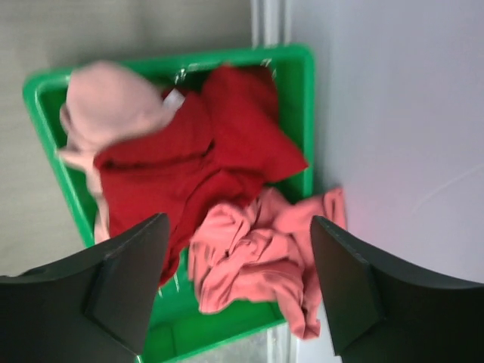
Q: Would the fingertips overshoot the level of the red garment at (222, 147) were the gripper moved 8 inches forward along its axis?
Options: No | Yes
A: Yes
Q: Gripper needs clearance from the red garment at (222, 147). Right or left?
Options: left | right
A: right
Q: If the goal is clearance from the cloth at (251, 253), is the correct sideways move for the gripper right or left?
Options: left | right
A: left
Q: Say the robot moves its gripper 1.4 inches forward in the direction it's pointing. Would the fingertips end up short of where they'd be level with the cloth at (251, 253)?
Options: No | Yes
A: Yes
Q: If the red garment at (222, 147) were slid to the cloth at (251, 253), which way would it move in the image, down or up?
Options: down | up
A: down
